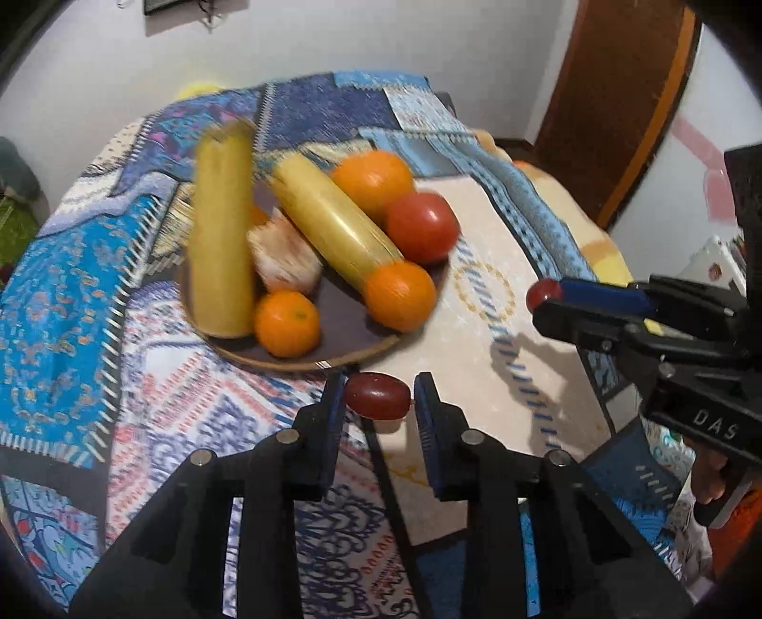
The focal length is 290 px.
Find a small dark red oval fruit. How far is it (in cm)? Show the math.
Position in the image: (377, 396)
Edges: (375, 421), (380, 372)
Size in the image = sqrt((380 - 375)**2 + (421 - 372)**2) = 49 px
True size ~ 2.1 cm
Distance = focal length * true size / size in the image = 290 * 2.1 / 49 = 12.4 cm
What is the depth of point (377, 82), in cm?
41.6
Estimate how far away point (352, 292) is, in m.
0.188
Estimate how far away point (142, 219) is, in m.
0.195
